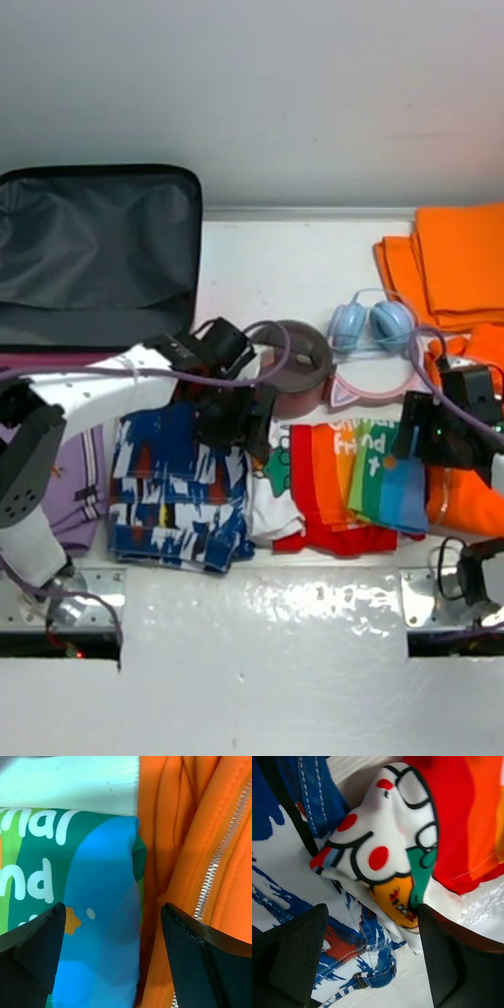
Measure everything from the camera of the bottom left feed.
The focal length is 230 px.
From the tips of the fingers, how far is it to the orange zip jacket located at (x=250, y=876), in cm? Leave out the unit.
8.5
